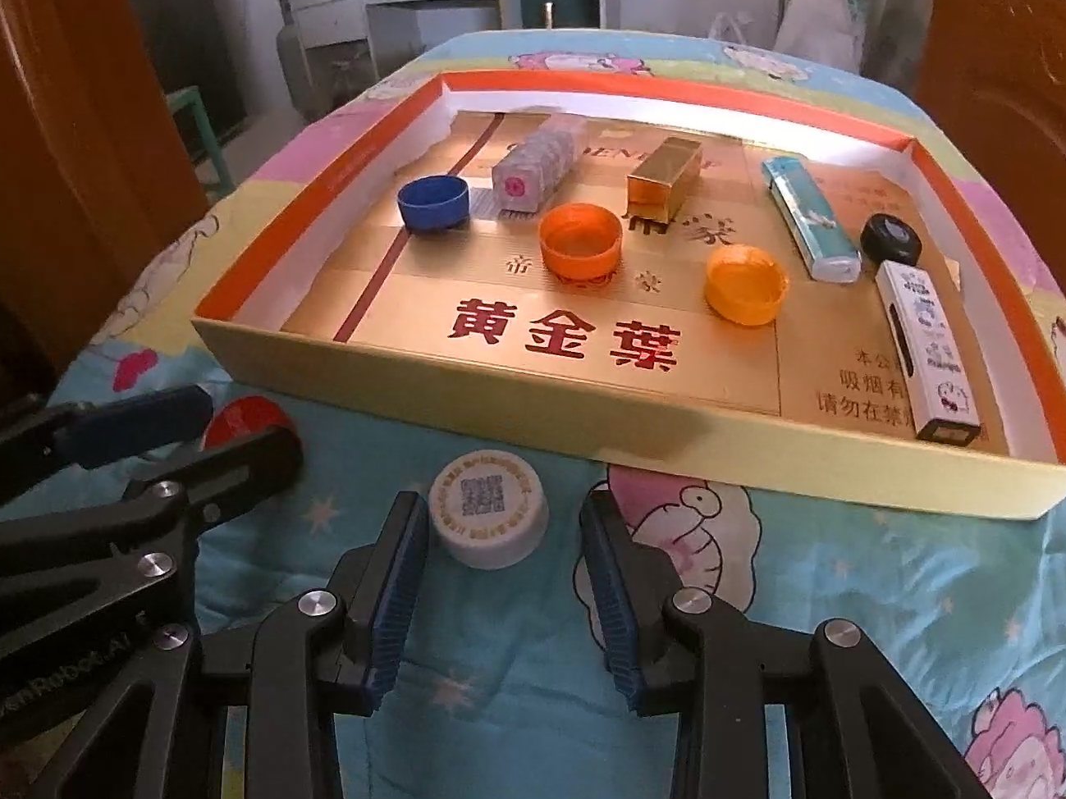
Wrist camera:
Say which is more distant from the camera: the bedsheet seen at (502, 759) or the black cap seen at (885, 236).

the black cap

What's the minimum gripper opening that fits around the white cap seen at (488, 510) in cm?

2.8 centimetres

